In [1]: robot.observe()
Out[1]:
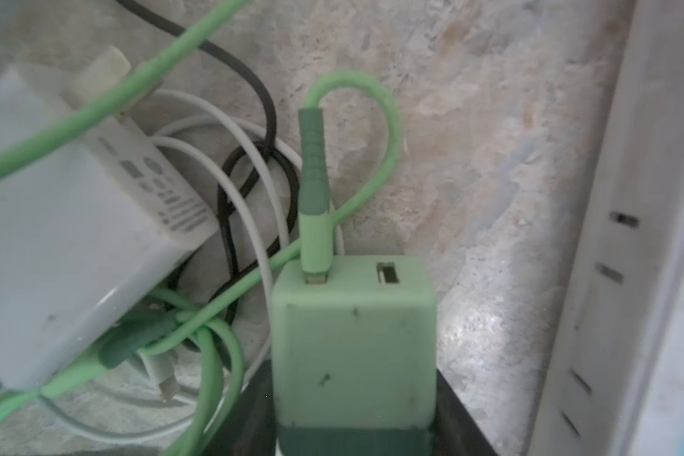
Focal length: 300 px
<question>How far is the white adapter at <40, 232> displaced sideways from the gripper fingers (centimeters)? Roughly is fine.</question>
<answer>left 6cm</answer>
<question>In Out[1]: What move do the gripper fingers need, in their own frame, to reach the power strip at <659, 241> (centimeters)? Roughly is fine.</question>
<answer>right 7cm, up 5cm, back 1cm</answer>
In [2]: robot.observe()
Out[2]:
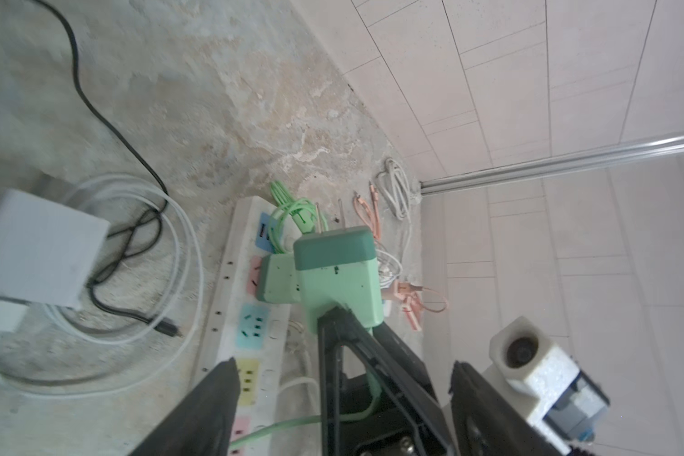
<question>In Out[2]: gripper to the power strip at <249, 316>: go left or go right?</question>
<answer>left</answer>
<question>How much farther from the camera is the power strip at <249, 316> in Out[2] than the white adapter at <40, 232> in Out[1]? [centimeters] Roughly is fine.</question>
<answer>22cm</answer>
